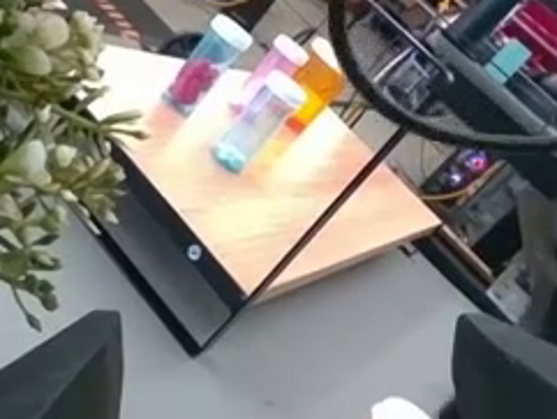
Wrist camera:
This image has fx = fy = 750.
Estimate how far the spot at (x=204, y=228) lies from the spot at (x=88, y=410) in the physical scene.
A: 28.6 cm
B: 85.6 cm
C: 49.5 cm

A

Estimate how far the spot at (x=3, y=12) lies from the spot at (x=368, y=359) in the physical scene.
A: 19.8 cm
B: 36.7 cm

B

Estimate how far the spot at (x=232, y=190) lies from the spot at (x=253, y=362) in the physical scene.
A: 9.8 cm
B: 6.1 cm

A

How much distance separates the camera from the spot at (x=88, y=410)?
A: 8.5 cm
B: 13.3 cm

A

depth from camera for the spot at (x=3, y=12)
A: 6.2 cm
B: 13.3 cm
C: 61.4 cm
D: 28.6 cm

B

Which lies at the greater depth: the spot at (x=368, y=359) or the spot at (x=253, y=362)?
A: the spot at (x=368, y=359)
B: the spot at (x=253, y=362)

A

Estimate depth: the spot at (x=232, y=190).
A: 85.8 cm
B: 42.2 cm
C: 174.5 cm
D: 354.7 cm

B

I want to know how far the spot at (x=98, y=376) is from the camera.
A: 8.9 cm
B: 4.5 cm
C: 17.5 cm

A

